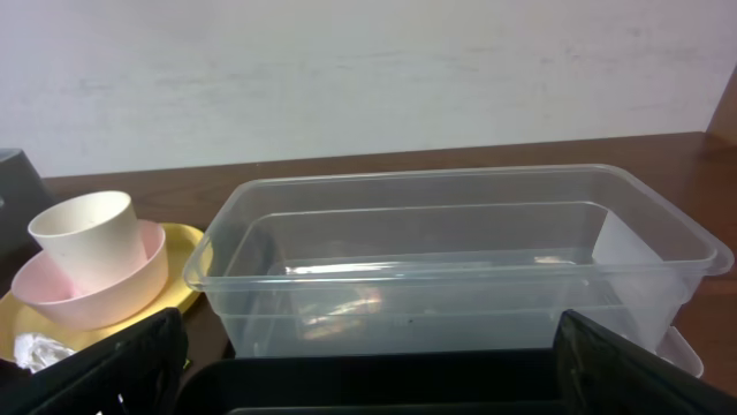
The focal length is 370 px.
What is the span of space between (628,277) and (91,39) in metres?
0.692

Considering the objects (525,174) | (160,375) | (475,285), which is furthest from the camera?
(525,174)

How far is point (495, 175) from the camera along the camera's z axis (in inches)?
12.44

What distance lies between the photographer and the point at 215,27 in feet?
1.746

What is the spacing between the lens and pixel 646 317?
9.17 inches

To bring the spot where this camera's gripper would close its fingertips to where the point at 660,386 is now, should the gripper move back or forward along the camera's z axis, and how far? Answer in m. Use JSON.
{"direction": "back", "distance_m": 0.035}

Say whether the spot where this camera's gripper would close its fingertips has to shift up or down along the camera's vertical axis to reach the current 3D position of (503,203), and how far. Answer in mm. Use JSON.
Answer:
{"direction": "up", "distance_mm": 37}

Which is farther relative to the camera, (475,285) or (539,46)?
(539,46)

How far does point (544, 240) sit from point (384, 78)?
35.1 centimetres

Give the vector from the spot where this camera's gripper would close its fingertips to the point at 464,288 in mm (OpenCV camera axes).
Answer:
(58, 14, 123)

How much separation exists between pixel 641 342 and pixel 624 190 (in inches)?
4.48

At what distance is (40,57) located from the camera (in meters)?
0.542

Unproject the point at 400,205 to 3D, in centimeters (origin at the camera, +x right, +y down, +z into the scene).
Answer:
(3.1, 0.0, 33.6)

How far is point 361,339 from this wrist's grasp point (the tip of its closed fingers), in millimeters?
159

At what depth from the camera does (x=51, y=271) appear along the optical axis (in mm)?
322

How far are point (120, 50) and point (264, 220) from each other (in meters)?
0.414

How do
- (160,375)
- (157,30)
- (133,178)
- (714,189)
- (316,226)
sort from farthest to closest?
(133,178) > (157,30) > (714,189) > (316,226) > (160,375)

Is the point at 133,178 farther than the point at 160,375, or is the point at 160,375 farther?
the point at 133,178

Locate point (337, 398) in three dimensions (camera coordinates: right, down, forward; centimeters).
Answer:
(-1.8, 12.6, 24.3)

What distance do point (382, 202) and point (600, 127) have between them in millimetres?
502

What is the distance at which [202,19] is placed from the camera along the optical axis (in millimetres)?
526

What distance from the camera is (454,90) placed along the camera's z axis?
59.1 cm

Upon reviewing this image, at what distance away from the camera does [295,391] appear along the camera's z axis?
241mm

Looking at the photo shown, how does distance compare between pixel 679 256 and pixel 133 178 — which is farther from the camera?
pixel 133 178

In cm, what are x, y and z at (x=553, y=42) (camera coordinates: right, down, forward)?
(28.4, -24.7, 55.9)

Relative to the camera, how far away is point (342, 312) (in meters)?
0.233

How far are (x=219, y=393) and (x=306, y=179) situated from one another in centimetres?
17.1
